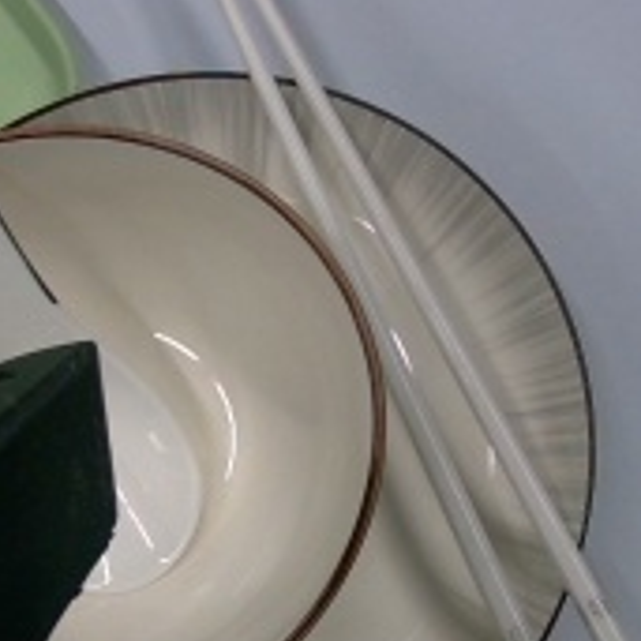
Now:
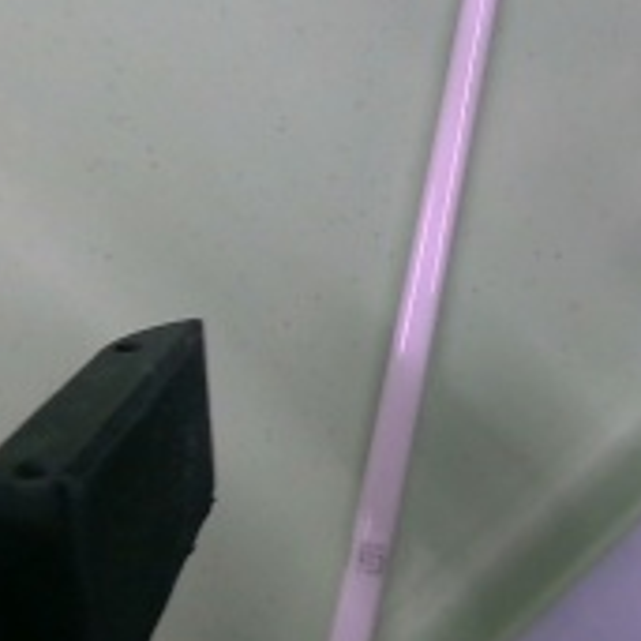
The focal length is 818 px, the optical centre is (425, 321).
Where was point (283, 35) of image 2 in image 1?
out of view
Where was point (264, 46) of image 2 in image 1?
out of view
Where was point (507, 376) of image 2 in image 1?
out of view
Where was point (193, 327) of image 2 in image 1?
on the gripper
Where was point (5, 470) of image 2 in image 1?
on the gripper
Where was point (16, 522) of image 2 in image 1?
on the gripper
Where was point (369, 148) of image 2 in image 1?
out of view
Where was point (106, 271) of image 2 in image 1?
out of view
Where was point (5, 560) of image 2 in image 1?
on the gripper
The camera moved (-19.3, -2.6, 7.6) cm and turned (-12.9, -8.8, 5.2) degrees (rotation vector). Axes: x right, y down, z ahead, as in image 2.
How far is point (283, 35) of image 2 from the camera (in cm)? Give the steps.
In image 1: out of view, so can't triangulate
Estimated depth ~ 13.8 cm
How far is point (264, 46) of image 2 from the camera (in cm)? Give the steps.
In image 1: out of view, so can't triangulate
Estimated depth ~ 13.8 cm
